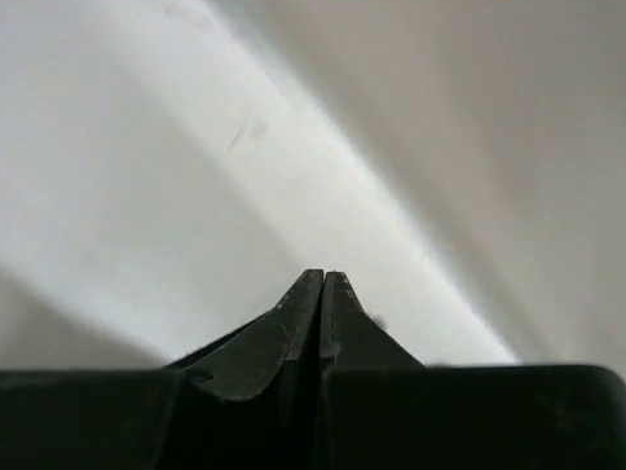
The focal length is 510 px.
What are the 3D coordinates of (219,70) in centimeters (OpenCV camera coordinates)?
(-6.8, -12.0, 36.9)

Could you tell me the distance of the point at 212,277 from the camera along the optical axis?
0.350m

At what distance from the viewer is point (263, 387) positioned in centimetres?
6.4

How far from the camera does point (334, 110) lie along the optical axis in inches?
17.08

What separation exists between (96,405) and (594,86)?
0.350 m

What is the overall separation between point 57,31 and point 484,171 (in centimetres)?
32.4

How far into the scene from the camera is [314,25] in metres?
0.382

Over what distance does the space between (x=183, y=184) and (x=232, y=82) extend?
0.090 metres

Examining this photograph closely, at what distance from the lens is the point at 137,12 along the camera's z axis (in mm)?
333

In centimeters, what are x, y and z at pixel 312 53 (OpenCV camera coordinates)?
(0.0, -14.6, 40.5)

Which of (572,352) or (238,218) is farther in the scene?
(572,352)

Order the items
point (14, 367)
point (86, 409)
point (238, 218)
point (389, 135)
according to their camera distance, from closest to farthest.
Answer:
point (86, 409) < point (14, 367) < point (238, 218) < point (389, 135)

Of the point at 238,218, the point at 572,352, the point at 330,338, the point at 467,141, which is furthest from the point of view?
the point at 572,352

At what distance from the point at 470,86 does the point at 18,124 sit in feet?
0.946

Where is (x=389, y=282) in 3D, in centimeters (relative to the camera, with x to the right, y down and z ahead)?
(7.2, 4.4, 46.5)

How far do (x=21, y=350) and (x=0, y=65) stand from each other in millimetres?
154

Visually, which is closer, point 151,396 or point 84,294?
point 151,396

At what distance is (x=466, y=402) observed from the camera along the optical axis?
32 millimetres

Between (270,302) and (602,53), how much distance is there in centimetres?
27.3

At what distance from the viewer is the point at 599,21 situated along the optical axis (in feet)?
0.900

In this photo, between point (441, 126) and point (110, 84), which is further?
point (441, 126)

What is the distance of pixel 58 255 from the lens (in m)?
0.290

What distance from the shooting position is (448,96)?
373 mm
